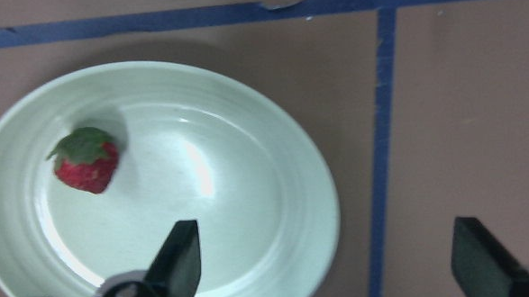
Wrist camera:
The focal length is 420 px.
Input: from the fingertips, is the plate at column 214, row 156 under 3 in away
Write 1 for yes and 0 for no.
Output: 0
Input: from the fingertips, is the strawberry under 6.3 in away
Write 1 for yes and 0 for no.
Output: 1
